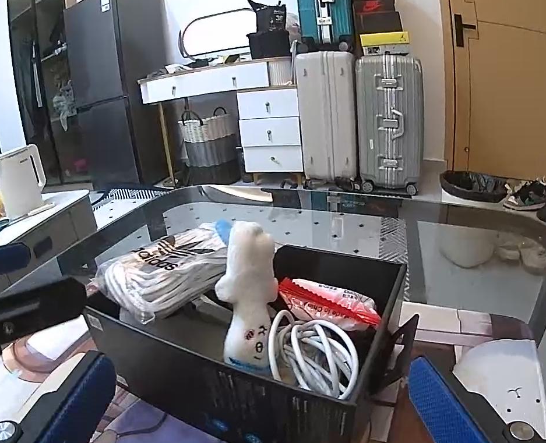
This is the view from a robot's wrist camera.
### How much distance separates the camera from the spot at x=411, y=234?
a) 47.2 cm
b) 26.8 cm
a

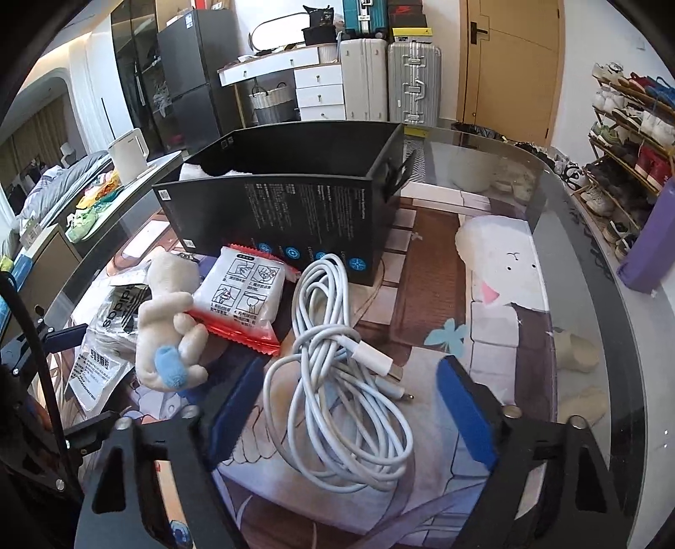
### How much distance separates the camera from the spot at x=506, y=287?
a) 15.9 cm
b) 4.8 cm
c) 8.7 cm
a

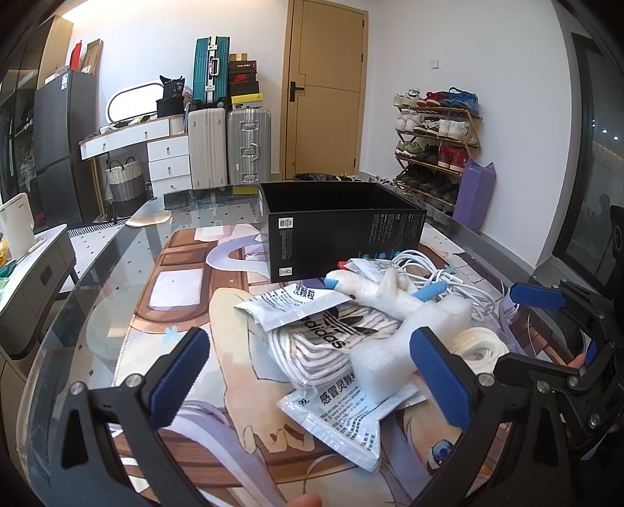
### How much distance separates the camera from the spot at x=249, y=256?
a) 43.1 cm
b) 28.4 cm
b

